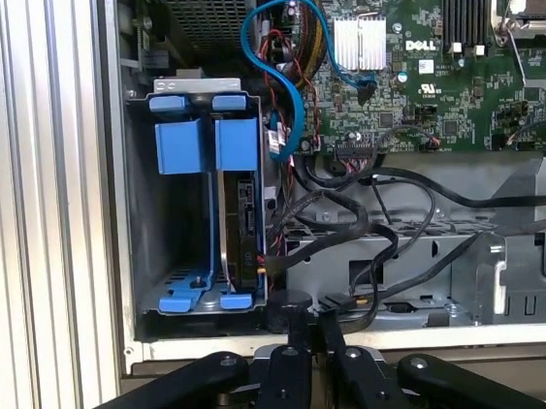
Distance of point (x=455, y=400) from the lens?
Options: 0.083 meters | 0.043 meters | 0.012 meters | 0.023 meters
0.083 meters
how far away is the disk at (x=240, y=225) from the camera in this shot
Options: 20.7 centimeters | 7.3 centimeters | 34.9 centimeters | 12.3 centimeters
20.7 centimeters
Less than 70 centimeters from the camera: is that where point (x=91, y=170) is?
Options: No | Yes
Yes
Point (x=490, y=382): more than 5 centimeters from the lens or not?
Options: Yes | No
Yes
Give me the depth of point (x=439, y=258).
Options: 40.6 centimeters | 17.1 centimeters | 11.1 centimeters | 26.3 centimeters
26.3 centimeters
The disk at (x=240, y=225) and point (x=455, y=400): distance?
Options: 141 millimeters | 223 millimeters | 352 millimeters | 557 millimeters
141 millimeters
